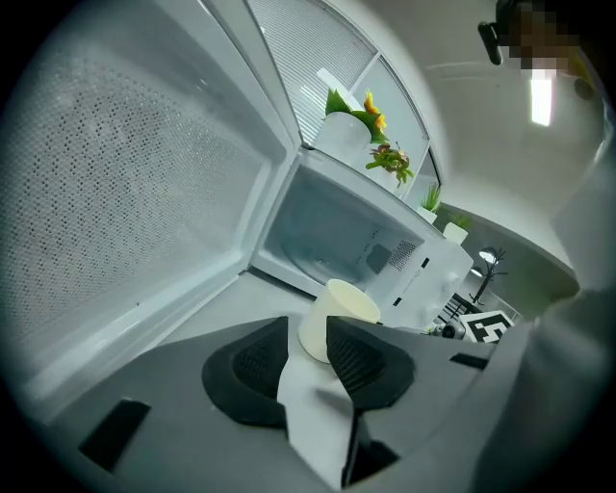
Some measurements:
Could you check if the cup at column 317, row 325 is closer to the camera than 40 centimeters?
Yes
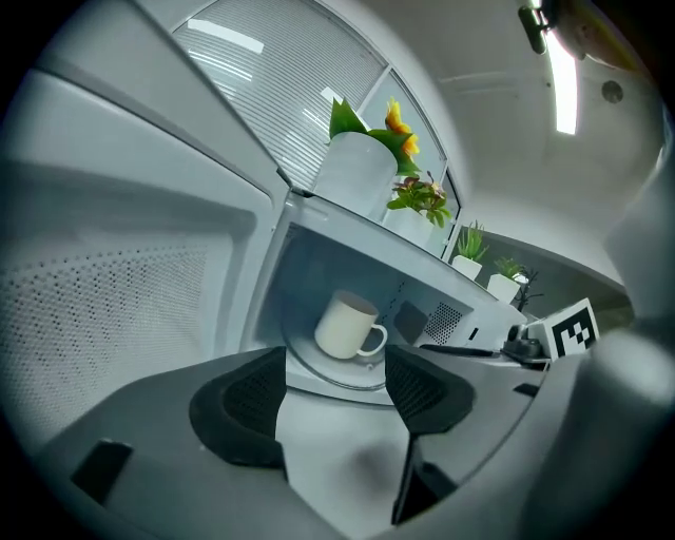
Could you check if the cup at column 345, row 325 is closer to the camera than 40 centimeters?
Yes
